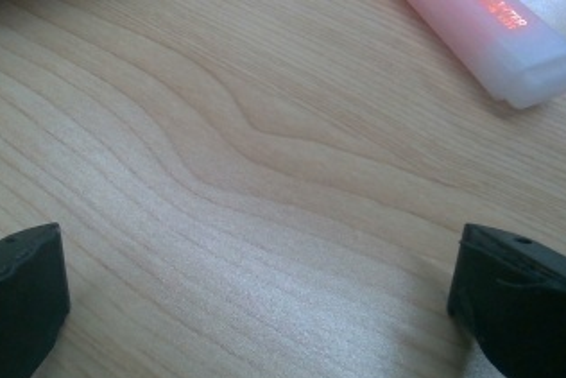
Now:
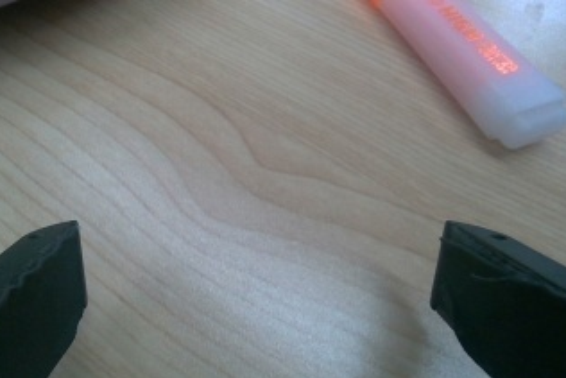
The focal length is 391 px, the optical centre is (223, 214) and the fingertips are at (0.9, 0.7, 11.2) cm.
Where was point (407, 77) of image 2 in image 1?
[408, 39]
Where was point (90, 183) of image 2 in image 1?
[73, 148]
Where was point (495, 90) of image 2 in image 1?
[502, 47]
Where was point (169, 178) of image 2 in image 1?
[157, 142]
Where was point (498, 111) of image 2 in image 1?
[505, 70]
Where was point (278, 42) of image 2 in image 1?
[272, 3]
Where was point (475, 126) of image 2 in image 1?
[480, 87]
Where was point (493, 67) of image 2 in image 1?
[501, 23]
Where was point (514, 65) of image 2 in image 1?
[523, 19]
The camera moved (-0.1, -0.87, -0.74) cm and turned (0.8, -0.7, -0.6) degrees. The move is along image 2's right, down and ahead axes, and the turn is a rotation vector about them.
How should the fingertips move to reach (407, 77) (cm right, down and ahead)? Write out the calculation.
Same point in image 1: (408, 39)
Lens distortion: small
Without the rotation = (408, 39) rotated by (-0.8, 0.7, 0.6) degrees = (415, 46)
Parallax in y = 46 - 77 = -31 px
Pixels from centre = 46 - 214 = -168 px
Depth = (focal length * move down - pixels from centre * move ahead) / parallax = (391 * (-0.87) - (-168) * (-0.74)) / (-31) = (-340.17 - 124.32) / (-31) = -464.49 / (-31) = 15.0 cm
Right of the camera = (x - centre x) * depth / focal length = (407 - 223) * 15.0 / 391 = 7.1 cm
Down from the camera = (y - centre y) * depth / focal length = (77 - 214) * 15.0 / 391 = -5.3 cm
From the fingertips = (right, down, depth) - fingertips = (7.1, -5.3, 15.0) - (0.9, 0.7, 11.2) = (6.2, -6.0, 3.8) cm
Between the fingers? no
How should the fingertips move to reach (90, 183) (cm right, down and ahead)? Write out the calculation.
Same point in image 1: (73, 148)
Lens distortion: small
Without the rotation = (73, 148) rotated by (-0.8, 0.7, 0.6) degrees = (79, 152)
Parallax in y = 152 - 183 = -31 px
Pixels from centre = 152 - 214 = -62 px
Depth = (focal length * move down - pixels from centre * move ahead) / parallax = (391 * (-0.87) - (-62) * (-0.74)) / (-31) = (-340.17 - 45.88) / (-31) = -386.05 / (-31) = 12.5 cm
Right of the camera = (x - centre x) * depth / focal length = (90 - 223) * 12.5 / 391 = -4.3 cm
Down from the camera = (y - centre y) * depth / focal length = (183 - 214) * 12.5 / 391 = -1.0 cm
From the fingertips = (right, down, depth) - fingertips = (-4.3, -1.0, 12.5) - (0.9, 0.7, 11.2) = (-5.2, -1.7, 1.3) cm
Between the fingers? no
